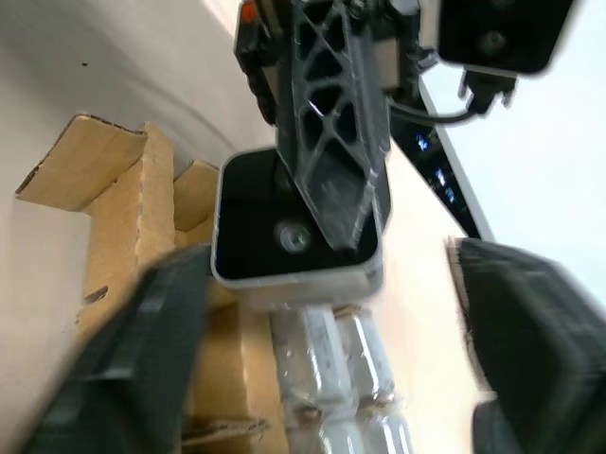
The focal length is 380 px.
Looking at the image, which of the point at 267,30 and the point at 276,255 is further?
the point at 267,30

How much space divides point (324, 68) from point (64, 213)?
11.5 centimetres

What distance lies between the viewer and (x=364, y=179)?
0.083 m

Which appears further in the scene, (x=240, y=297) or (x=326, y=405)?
(x=326, y=405)

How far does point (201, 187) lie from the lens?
14.9cm

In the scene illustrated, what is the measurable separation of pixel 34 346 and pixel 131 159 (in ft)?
0.224

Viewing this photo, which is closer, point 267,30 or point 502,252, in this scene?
point 502,252

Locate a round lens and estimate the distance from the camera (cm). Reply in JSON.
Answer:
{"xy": [294, 237], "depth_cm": 9.1}

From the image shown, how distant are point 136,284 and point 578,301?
3.17 inches

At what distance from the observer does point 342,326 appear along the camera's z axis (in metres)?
0.191

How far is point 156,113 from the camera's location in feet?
0.684

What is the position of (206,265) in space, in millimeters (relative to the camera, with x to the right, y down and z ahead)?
(-25, 11, 101)

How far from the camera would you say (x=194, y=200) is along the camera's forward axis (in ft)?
0.495

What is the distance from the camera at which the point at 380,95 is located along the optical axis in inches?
3.86

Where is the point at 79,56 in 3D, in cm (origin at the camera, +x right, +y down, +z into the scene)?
(-11.0, -8.5, 18.5)

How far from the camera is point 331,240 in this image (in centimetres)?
8.4

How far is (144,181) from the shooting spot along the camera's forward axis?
0.427 feet
